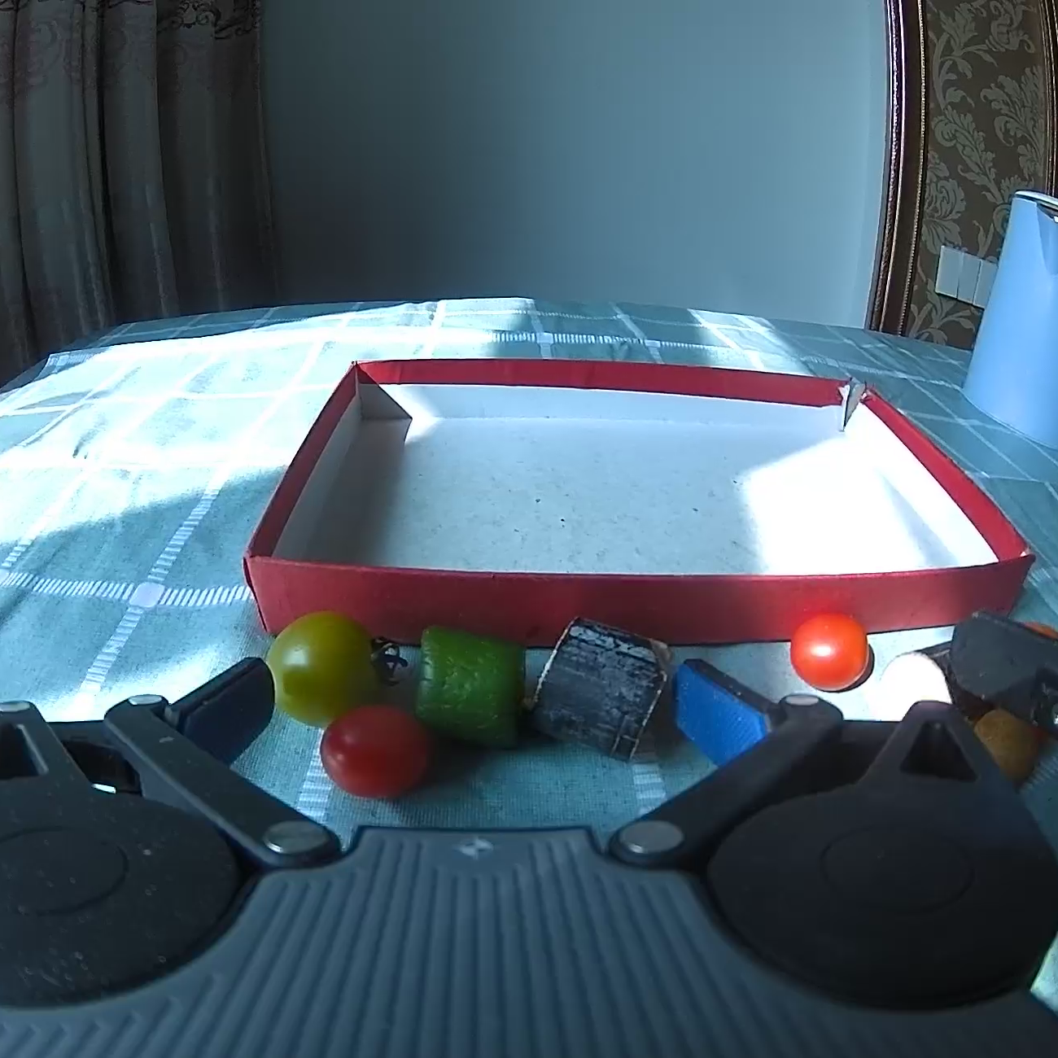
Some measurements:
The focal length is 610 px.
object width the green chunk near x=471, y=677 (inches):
1.1
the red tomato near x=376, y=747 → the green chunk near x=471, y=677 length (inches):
1.2
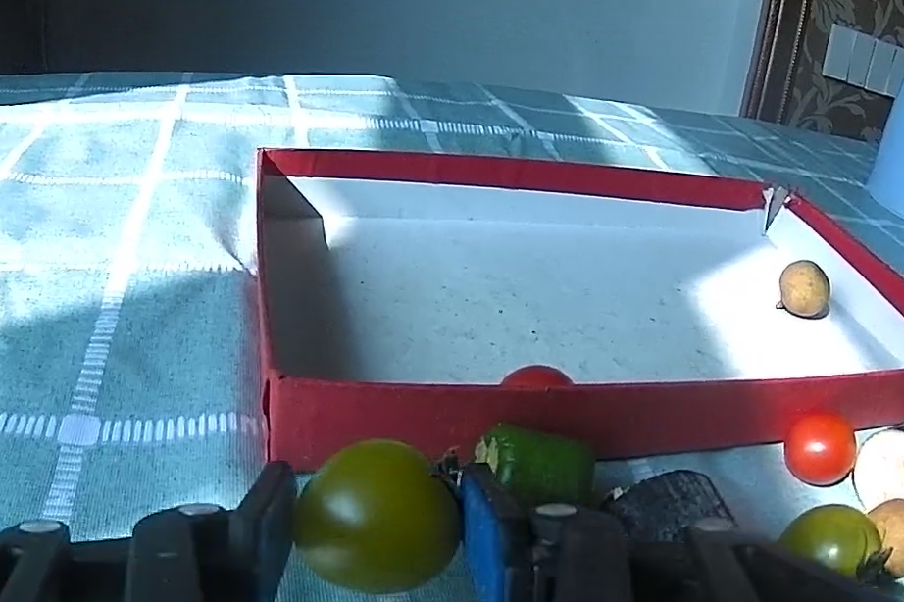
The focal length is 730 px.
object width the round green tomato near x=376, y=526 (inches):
1.2
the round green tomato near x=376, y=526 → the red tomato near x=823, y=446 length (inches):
6.9
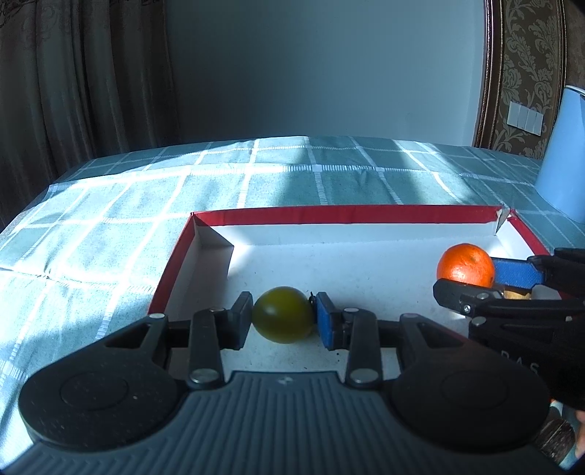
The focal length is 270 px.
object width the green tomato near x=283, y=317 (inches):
1.2
